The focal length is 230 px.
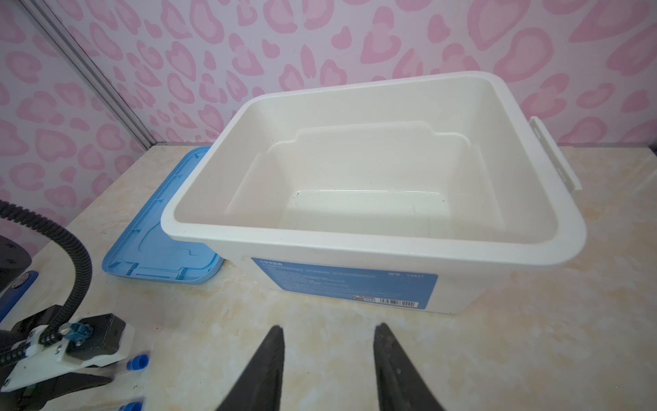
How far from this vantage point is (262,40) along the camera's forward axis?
444 mm

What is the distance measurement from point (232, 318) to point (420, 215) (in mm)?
313

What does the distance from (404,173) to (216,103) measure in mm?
492

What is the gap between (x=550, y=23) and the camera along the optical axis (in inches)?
12.63

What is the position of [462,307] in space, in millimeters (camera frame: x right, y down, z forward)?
(146, 102, 247)

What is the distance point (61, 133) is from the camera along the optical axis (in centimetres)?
57.2

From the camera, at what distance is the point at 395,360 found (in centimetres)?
7.2

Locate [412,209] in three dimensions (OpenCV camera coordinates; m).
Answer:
(0.140, 0.005, 0.374)

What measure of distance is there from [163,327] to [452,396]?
0.381 metres

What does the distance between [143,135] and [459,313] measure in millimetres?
923

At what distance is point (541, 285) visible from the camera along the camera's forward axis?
0.275 m

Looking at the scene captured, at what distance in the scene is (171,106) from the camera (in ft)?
2.057

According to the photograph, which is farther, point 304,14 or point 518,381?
point 304,14

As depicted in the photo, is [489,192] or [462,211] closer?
[489,192]

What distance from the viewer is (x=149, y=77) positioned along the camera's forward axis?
57.8 centimetres

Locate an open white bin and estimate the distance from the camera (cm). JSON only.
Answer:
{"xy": [373, 246], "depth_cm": 15.6}

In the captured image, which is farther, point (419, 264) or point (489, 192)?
point (489, 192)

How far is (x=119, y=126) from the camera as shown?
68.3cm
